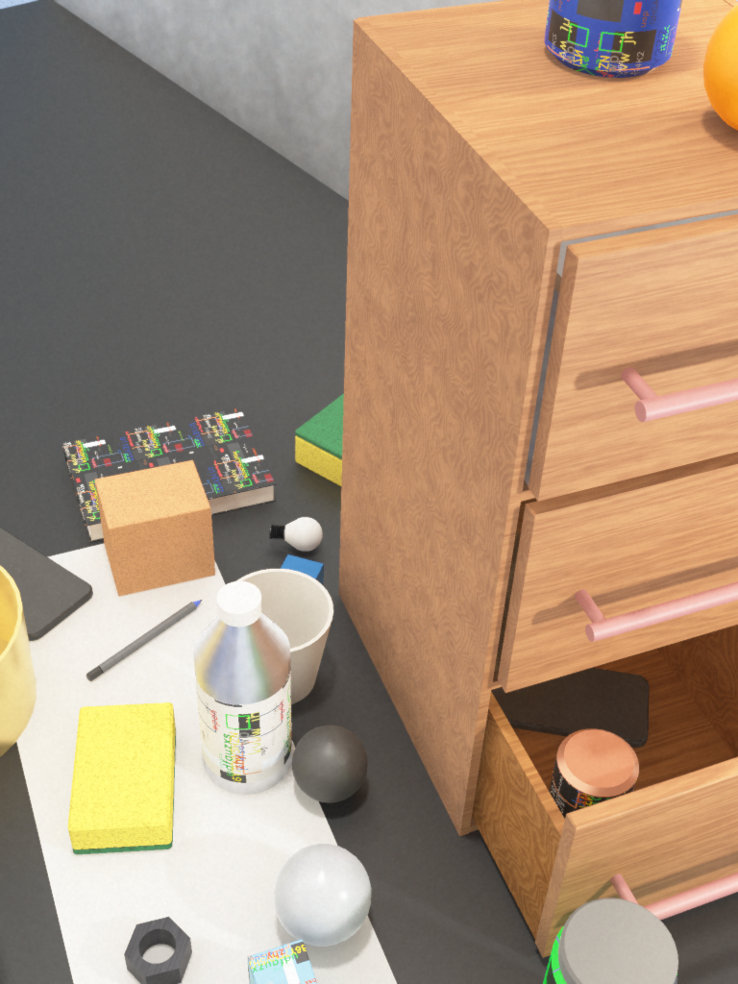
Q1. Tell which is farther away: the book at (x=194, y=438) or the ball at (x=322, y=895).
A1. The book.

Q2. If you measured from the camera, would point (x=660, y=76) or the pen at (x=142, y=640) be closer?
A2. Point (x=660, y=76).

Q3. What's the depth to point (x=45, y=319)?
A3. 1.400 meters.

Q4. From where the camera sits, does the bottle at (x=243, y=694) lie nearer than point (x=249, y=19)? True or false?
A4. True.

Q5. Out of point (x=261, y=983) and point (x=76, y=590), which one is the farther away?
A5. Point (x=76, y=590).

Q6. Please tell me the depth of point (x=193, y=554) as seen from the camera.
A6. 1.090 meters.

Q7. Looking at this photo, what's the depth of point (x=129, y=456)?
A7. 1.199 meters.

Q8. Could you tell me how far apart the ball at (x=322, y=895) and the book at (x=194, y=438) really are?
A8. 0.529 meters.

